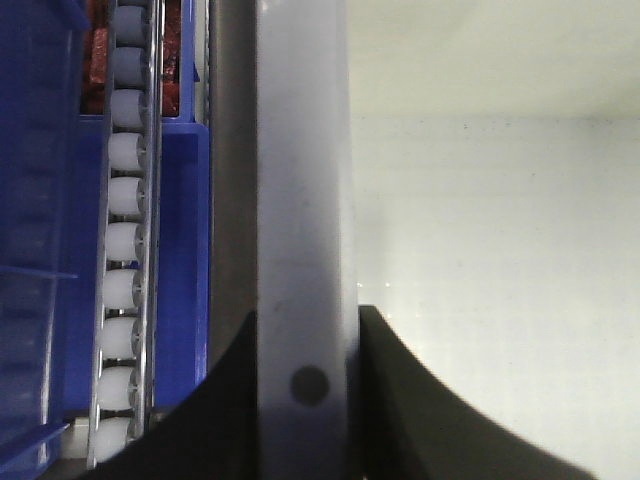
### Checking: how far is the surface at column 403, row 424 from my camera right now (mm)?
80 mm.

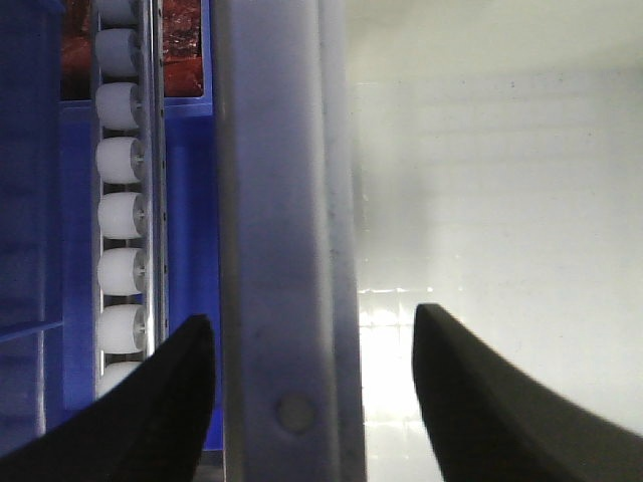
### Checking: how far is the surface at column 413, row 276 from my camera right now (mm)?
286 mm.

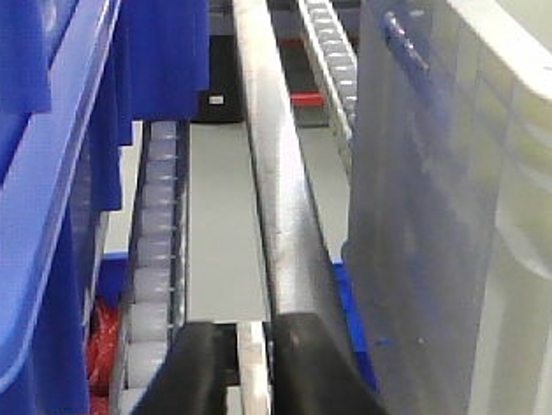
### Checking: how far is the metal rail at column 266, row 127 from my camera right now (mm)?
630 mm.

